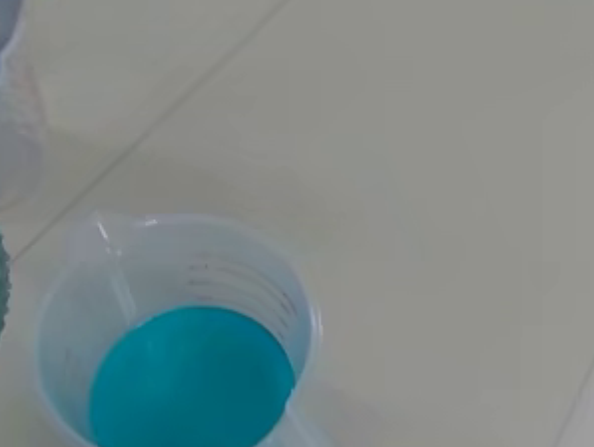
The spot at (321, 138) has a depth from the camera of 0.42 m.
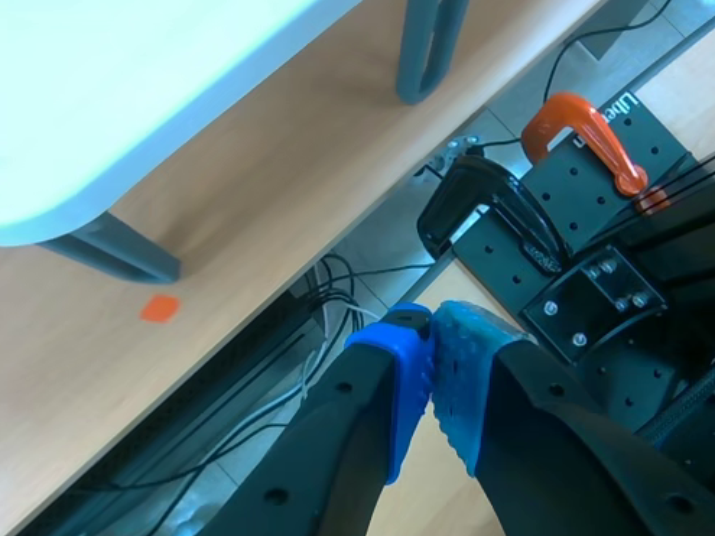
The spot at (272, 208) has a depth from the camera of 0.44 m.
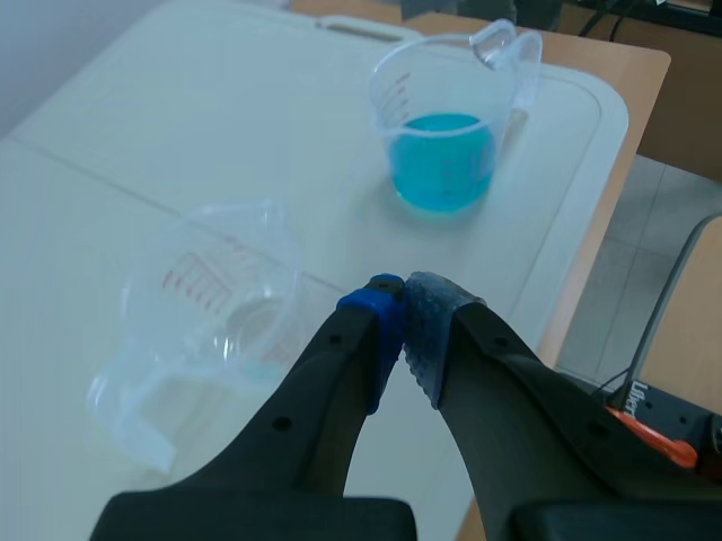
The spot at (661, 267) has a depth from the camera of 1.26 m.
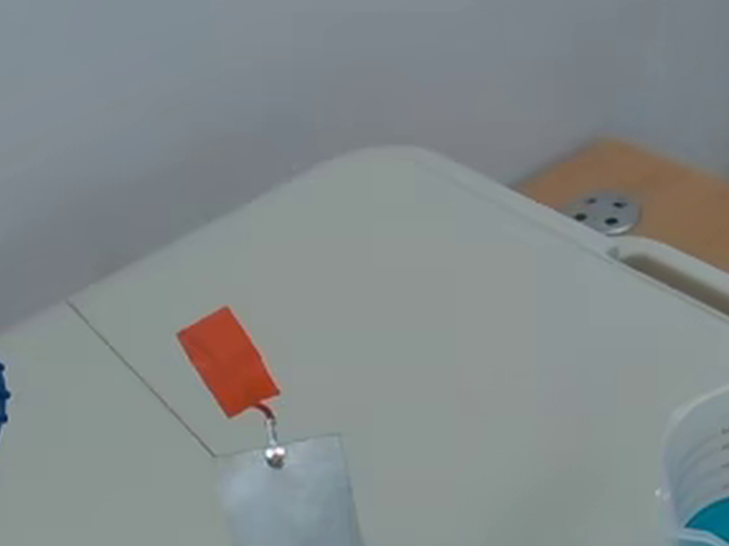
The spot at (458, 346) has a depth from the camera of 0.55 m.
